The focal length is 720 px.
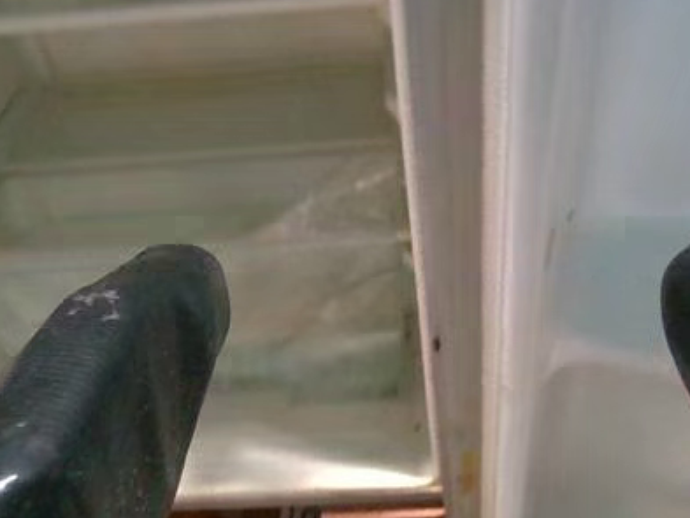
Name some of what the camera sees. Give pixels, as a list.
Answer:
- glass shelf [102,14]

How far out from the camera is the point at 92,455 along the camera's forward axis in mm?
64

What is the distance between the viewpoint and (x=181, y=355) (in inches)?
3.40

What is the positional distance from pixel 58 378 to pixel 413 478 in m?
0.600

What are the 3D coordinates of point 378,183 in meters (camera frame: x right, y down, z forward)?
(0.026, -0.058, 0.545)

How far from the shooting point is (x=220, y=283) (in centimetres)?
10.3

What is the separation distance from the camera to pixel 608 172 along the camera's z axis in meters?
0.255

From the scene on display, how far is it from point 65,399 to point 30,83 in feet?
2.482

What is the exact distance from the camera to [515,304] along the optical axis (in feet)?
0.754

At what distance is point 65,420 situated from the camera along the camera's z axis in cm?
6.2

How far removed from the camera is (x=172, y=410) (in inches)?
3.31

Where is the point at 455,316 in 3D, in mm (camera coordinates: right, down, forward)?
(59, 31, 376)

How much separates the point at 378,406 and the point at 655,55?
0.510m

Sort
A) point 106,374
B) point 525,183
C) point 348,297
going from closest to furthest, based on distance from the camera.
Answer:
point 106,374 < point 525,183 < point 348,297

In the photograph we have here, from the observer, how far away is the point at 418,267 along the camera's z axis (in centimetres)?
36.6

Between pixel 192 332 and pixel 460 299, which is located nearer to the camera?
pixel 192 332

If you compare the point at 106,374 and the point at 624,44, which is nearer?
the point at 106,374

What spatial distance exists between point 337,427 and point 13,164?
38.6cm
